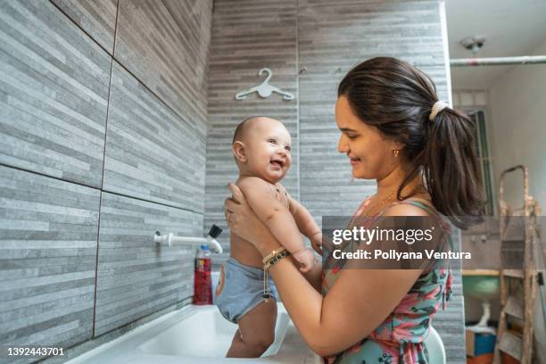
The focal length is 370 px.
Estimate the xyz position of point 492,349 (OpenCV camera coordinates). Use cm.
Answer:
(166, 126, 278)

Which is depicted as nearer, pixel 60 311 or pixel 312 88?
pixel 60 311

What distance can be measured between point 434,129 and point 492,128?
327 cm

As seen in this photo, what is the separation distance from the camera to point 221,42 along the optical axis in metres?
1.87

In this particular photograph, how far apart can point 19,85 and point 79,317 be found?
0.51 meters

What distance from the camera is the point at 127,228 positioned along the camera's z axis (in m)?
1.03

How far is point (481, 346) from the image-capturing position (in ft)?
9.14

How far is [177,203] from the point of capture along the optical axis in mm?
1397

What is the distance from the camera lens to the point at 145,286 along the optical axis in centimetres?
115

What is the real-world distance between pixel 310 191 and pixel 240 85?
0.63 metres

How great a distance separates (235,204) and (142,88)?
50cm

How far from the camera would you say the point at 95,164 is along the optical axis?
88 centimetres

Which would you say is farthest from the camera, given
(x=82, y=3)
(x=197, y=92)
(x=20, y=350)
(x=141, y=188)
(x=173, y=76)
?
(x=197, y=92)

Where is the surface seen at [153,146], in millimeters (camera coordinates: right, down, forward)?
(-388, -114, 1189)

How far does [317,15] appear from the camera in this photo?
1849 millimetres

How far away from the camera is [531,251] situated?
2438 millimetres

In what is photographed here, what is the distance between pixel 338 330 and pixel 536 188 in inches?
110

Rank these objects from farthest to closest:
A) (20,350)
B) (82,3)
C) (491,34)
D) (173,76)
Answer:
(491,34) → (173,76) → (82,3) → (20,350)

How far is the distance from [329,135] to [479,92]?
2.52 meters

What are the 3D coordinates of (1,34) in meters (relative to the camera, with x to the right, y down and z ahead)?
(-0.45, -0.25, 0.61)

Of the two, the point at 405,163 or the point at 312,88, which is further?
the point at 312,88

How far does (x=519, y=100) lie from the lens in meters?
2.95

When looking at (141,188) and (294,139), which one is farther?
(294,139)
